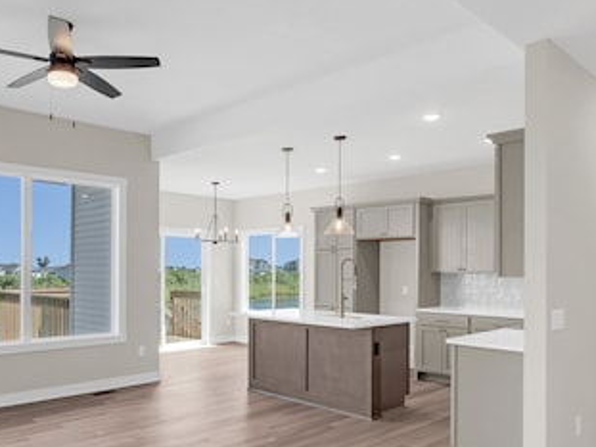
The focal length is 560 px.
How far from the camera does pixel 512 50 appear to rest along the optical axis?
3795 mm

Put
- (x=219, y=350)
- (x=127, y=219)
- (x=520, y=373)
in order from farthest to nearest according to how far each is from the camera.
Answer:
1. (x=219, y=350)
2. (x=127, y=219)
3. (x=520, y=373)

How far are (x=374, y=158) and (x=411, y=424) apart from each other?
3447mm

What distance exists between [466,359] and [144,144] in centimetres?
434

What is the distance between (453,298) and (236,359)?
3.25 m

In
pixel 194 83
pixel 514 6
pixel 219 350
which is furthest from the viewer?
pixel 219 350

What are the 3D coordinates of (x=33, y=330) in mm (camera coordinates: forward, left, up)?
(5414, 2761, -1114)

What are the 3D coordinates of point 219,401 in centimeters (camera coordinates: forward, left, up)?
(554, 83, -185)

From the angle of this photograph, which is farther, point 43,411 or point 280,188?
point 280,188

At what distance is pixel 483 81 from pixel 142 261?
406 centimetres

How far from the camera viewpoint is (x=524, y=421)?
3.41 meters

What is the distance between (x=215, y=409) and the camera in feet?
17.1

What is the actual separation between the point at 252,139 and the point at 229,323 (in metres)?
5.56

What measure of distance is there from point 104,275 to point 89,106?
1928 millimetres

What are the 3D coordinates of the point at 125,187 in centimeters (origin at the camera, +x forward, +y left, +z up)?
(626, 200, 41)

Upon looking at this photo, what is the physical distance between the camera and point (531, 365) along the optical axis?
10.9ft

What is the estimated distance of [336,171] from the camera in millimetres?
8091

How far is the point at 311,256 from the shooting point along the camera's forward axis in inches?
378

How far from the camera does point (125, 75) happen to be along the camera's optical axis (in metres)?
4.50

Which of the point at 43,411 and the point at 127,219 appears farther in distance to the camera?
the point at 127,219

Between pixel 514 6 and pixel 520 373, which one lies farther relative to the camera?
pixel 520 373

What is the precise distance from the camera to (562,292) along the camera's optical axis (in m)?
3.46

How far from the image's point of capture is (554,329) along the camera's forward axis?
3345 millimetres
